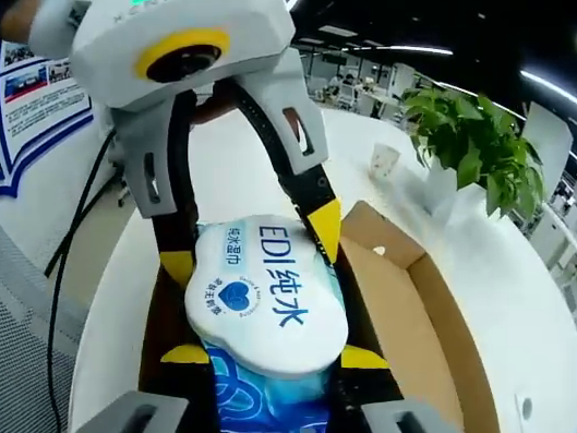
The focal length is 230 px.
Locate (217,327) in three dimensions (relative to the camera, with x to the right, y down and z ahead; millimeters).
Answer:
(-28, 44, 81)

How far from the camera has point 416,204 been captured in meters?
0.49

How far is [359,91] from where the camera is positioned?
4963 mm

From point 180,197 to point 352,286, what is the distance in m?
0.14

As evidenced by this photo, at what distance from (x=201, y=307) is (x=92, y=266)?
5.122 ft

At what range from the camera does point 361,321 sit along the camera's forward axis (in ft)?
0.49

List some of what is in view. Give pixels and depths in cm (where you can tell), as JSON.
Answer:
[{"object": "leafy potted plant", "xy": [473, 146]}, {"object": "small white cup", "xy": [384, 160], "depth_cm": 53.2}, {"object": "white table", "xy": [554, 317]}]

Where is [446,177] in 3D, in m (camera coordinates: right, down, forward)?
(0.332, -0.090, 0.397)

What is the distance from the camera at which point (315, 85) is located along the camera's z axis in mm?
5041

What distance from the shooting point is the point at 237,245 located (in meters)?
0.12

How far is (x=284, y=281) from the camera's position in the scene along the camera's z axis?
10.6cm

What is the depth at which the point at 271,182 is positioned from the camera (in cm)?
46.0

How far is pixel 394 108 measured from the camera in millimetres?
4668

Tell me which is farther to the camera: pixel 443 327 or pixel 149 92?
pixel 443 327

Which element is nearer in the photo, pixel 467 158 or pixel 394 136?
pixel 467 158

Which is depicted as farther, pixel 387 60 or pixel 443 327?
pixel 387 60

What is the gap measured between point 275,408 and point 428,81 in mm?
6790

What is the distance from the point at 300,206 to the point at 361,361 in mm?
82
